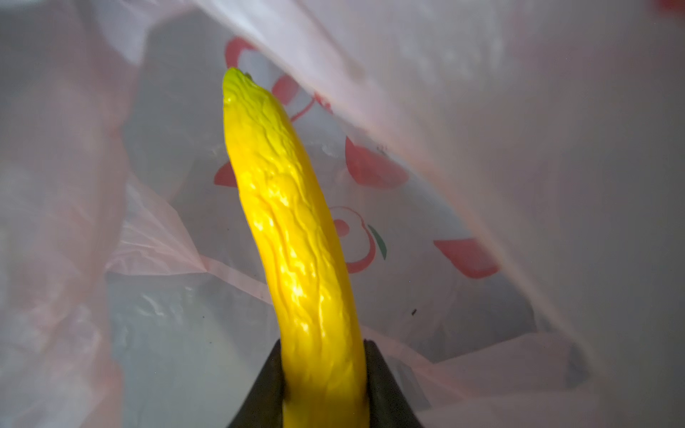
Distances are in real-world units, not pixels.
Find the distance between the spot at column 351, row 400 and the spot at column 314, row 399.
11 mm
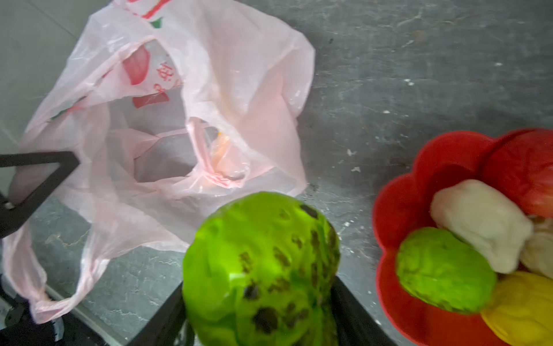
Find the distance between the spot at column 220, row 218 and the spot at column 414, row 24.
401 mm
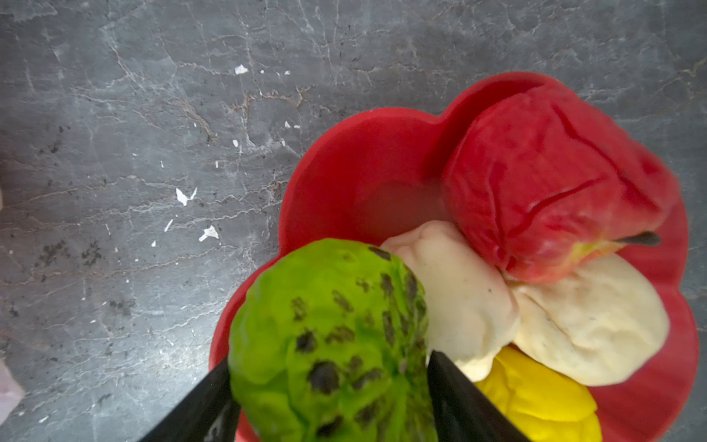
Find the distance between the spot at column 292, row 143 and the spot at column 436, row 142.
81 mm
